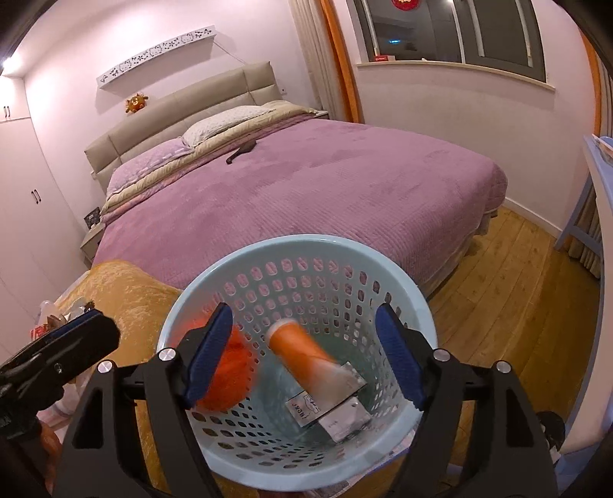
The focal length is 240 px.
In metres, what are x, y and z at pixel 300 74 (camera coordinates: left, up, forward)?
(0.055, 1.878, 2.030)

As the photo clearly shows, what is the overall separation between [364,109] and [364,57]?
0.523 meters

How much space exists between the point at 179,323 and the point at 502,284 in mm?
1206

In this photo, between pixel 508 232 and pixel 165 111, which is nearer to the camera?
pixel 508 232

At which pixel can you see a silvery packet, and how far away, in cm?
(345,421), 23.3 cm

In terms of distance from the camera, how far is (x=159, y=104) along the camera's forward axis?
4.727ft

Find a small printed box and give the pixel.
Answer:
(307,410)

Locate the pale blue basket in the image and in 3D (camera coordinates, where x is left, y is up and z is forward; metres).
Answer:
(291, 433), at (0.021, -0.270, 0.269)

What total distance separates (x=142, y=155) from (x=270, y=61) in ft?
5.136

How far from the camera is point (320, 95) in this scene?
2126 mm

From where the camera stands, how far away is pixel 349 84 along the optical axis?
5.689ft

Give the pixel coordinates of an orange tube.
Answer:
(303,356)

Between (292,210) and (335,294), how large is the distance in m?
0.393

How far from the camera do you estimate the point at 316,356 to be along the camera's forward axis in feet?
0.936

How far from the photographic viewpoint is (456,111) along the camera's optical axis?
1158mm

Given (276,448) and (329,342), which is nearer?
(276,448)

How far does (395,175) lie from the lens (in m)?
0.696

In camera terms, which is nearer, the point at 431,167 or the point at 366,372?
the point at 366,372

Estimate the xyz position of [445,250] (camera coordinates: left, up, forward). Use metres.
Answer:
(-0.426, -0.003, 0.633)

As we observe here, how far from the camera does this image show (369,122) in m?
1.924

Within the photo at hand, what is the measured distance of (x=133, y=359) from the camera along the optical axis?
0.178 meters
